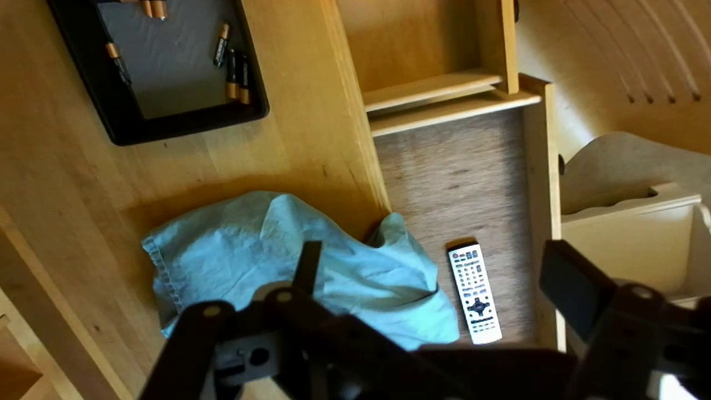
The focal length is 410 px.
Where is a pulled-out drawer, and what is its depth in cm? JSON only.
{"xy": [461, 166], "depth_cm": 60.2}
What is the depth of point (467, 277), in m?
0.666
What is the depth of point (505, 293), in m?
0.688
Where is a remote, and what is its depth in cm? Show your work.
Pixel: (474, 291)
Edge pixels: (459, 295), (491, 287)
Size in the image = √((491 − 459)² + (295 − 287)²) = 33 px
Real size ≈ 5.3 cm
Distance = focal length × real size / size in the image = 410 × 5.3 / 33 = 65.8 cm
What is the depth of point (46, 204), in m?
0.505
